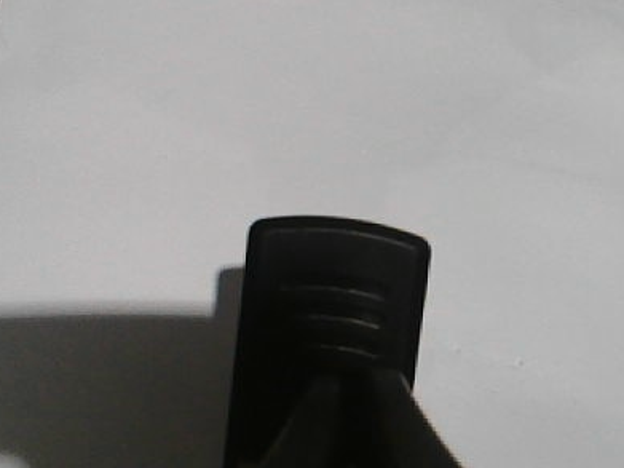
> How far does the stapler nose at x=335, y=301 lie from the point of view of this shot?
The depth is 14.4 centimetres.
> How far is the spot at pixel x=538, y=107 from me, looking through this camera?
23.6 centimetres, roughly.
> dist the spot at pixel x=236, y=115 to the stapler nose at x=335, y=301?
My estimate is 10.8 centimetres.
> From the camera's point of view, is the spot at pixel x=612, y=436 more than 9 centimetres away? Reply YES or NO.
YES
